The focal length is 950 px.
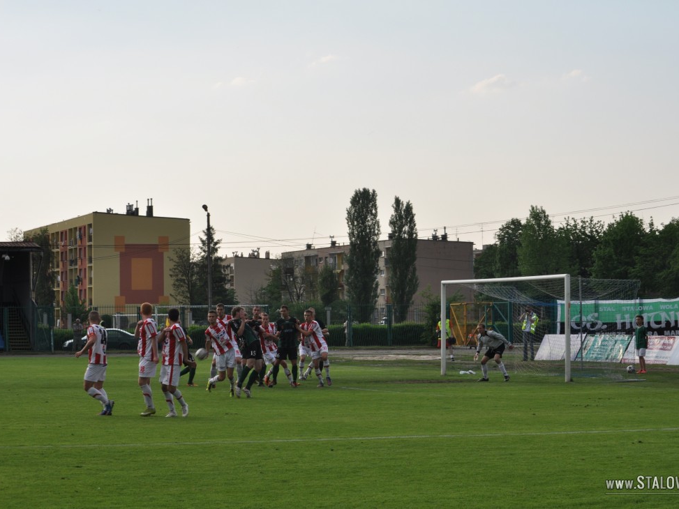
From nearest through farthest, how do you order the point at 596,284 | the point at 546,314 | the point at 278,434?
1. the point at 278,434
2. the point at 596,284
3. the point at 546,314

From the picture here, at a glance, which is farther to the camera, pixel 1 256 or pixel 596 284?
pixel 1 256

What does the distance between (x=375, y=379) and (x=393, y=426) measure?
12773 millimetres

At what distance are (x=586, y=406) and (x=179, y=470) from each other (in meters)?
9.81

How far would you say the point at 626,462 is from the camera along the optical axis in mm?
10163

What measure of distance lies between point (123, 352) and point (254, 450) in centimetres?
4328

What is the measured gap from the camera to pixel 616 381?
25742 mm

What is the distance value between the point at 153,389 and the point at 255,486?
14.5 m

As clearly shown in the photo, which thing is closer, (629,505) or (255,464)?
(629,505)

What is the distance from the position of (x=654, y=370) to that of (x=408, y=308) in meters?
36.0

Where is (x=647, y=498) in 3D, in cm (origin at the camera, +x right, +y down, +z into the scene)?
(268, 213, 820)

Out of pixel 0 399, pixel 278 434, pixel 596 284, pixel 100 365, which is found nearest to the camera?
pixel 278 434

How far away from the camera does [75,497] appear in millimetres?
8468

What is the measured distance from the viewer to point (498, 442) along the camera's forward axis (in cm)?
1201

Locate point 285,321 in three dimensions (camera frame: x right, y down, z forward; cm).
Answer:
(-137, 170, 2392)

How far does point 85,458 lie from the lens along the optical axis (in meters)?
10.8

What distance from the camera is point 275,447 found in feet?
38.4

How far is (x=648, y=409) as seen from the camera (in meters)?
16.8

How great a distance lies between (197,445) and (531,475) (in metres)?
4.43

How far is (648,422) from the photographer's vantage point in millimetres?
14380

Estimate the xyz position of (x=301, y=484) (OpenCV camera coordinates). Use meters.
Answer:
(-0.36, 2.20, 9.02)

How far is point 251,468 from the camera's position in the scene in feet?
32.9

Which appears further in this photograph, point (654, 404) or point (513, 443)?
point (654, 404)
